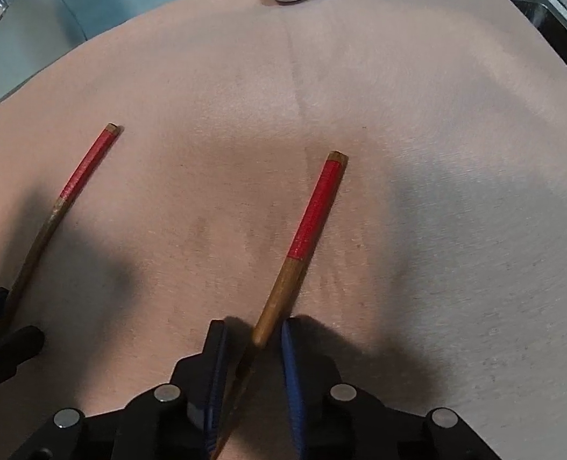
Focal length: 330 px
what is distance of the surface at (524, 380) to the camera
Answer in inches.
4.0 in
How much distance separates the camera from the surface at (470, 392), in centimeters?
10.4 cm
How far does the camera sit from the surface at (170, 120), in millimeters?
157 mm
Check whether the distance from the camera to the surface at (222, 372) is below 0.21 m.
yep
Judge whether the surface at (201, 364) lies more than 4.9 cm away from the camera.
yep
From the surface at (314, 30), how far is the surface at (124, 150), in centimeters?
12.4 cm
